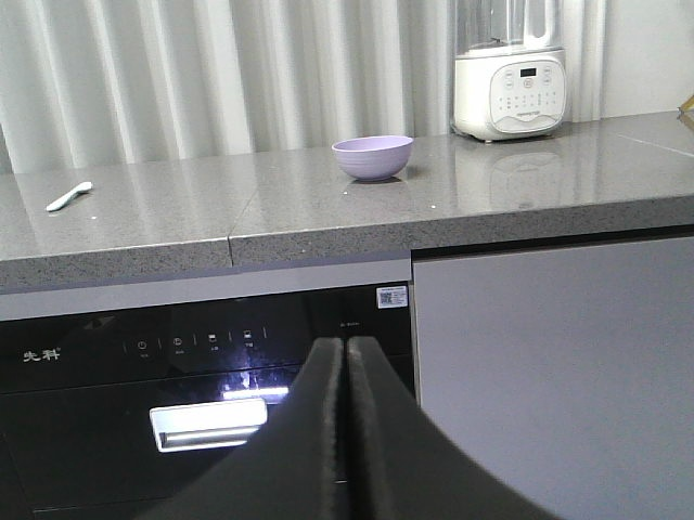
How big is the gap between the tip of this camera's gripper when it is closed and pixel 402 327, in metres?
0.632

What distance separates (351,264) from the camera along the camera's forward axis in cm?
70.2

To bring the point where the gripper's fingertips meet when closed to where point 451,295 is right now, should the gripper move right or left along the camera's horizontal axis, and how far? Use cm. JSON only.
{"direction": "right", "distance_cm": 13.9}

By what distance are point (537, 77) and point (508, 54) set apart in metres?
0.071

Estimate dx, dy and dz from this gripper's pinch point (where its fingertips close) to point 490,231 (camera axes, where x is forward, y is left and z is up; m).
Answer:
(0.556, -0.179, 0.045)

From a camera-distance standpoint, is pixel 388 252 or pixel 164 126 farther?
pixel 164 126

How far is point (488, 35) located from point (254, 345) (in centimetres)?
82.8

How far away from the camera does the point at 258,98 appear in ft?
4.177

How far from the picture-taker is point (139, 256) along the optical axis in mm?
677

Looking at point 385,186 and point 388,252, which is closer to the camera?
point 388,252

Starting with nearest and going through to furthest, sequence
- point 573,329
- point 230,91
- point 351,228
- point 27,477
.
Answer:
point 351,228 < point 573,329 < point 27,477 < point 230,91

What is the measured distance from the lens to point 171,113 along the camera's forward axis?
1.264m

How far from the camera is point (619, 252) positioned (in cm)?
70.2

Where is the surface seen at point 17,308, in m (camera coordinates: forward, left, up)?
(0.712, 0.430, -0.085)

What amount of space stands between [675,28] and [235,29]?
97.5 cm

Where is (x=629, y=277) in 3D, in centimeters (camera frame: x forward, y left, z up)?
(71.5, -37.0, -4.5)

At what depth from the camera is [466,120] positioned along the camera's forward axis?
1134 millimetres

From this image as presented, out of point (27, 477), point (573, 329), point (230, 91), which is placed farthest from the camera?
point (230, 91)

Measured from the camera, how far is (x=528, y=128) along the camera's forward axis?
3.507ft

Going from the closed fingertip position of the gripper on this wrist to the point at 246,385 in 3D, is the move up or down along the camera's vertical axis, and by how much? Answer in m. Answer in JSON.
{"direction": "down", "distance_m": 0.171}

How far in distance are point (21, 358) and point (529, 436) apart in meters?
0.728

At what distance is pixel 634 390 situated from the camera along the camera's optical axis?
0.779 metres

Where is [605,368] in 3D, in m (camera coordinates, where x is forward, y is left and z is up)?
(0.765, -0.363, -0.177)

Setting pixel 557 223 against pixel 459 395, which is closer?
pixel 557 223

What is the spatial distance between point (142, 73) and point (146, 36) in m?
0.082

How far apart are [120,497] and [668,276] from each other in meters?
0.846

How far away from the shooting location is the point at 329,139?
1.307m
